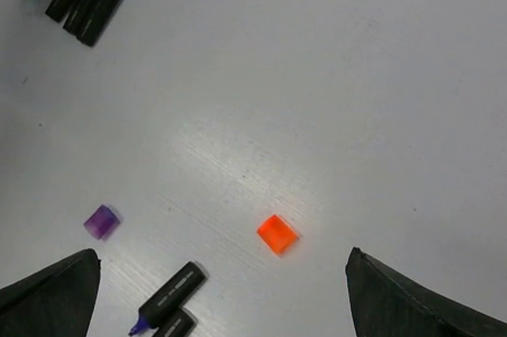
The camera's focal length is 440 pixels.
[request] Turned a quarter turn counterclockwise, would the orange cap at column 275, row 232 sit above the purple cap at column 102, row 221 in the picture?
[reply] yes
[request] For a vector drawn from the orange cap at column 275, row 232 to the purple cap at column 102, row 221 in image coordinates, does its horizontal component point left or right?
[reply] left
